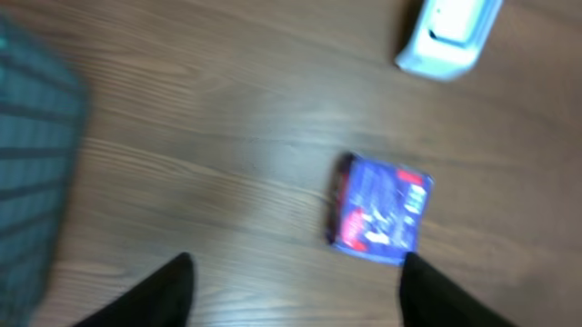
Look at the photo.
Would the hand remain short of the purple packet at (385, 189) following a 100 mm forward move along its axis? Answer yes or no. yes
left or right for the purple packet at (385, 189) right
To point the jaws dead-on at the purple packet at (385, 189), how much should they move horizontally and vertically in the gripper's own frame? right by 119 mm, down by 124 mm
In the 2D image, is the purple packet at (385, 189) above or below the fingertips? above
